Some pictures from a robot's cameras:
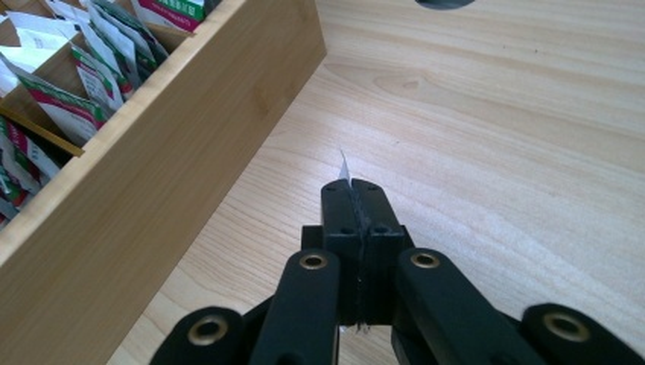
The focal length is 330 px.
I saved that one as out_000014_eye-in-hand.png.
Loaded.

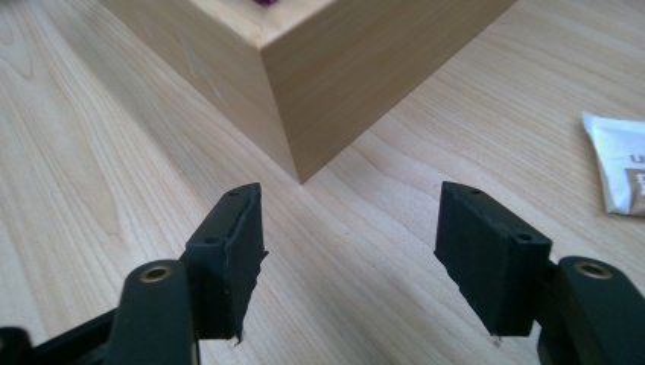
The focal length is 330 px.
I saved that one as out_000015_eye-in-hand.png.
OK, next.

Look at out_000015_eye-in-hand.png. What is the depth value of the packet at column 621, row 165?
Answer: The packet at column 621, row 165 sits about 13.6 cm away.
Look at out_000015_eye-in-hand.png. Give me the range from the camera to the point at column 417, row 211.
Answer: Maybe 14.0 cm.
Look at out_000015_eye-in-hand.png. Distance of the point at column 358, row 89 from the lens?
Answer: 13.4 cm from the camera.
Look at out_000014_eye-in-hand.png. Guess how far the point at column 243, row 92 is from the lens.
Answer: 17.7 cm.
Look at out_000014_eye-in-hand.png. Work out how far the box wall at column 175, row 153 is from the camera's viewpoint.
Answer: It's 15.3 cm away.
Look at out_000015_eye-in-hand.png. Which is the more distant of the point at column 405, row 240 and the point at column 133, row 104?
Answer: My answer is the point at column 133, row 104.
